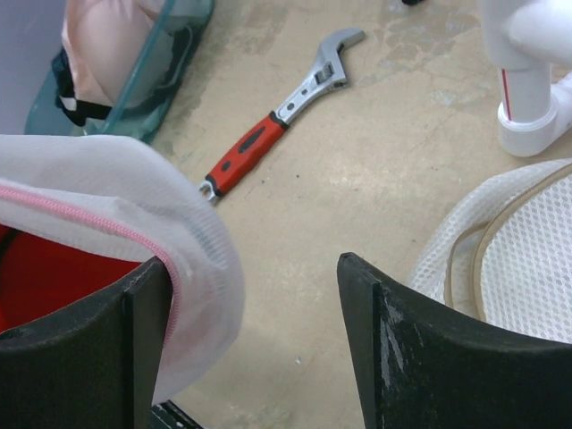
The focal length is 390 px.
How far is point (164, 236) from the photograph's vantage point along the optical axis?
135 mm

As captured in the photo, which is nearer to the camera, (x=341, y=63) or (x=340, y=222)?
(x=340, y=222)

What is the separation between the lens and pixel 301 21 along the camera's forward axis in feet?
1.554

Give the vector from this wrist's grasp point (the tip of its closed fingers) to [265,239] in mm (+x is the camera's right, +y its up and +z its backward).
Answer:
(-9, -8, -241)

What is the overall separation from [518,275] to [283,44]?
0.363 m

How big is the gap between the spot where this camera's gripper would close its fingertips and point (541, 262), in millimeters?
205

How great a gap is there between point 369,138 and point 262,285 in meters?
0.173

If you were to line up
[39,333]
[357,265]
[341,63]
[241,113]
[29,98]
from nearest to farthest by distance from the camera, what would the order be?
[39,333] → [357,265] → [341,63] → [241,113] → [29,98]

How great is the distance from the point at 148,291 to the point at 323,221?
263 millimetres

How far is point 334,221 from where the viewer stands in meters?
0.360

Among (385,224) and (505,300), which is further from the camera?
(385,224)

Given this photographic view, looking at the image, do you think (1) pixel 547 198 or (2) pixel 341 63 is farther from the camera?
(2) pixel 341 63

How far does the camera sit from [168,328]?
141 mm

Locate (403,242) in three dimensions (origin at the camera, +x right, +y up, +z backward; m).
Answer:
(0.095, -0.023, -0.323)

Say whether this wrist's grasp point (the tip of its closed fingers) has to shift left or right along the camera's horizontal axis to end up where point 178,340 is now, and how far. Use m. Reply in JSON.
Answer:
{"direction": "left", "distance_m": 0.031}

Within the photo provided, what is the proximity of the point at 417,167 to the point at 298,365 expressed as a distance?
0.646ft

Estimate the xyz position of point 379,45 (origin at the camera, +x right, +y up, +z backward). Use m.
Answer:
(0.094, 0.173, -0.404)

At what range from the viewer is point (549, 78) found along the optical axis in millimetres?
228

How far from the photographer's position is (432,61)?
368mm

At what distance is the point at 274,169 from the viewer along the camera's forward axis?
0.415m

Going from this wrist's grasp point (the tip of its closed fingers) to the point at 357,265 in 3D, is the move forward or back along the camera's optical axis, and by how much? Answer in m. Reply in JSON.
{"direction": "back", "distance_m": 0.021}

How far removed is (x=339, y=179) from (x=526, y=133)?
0.505 feet

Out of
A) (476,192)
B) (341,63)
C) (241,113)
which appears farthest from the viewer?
(241,113)

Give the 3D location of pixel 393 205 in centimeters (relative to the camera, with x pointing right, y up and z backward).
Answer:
(9.1, 0.8, -33.8)

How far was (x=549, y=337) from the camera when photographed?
0.789 feet

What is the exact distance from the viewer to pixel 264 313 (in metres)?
0.362

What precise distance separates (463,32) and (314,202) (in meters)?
0.204
